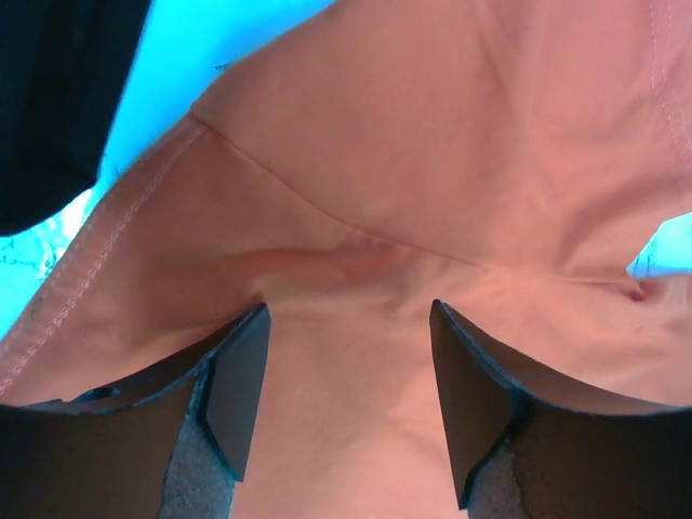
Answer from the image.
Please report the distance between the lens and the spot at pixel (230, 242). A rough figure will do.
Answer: Relative to the camera, the spot at pixel (230, 242) sits at a depth of 14 centimetres.
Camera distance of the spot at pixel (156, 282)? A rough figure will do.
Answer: Measured from the camera, the spot at pixel (156, 282) is 14 centimetres away.
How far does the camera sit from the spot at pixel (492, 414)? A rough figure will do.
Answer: The camera is separated from the spot at pixel (492, 414) by 8 centimetres.
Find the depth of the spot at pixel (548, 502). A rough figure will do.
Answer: In camera coordinates, the spot at pixel (548, 502) has a depth of 7 centimetres.
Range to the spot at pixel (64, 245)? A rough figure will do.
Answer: The scene depth at the spot at pixel (64, 245) is 12 centimetres.
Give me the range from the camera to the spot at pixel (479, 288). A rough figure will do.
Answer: Measured from the camera, the spot at pixel (479, 288) is 18 centimetres away.
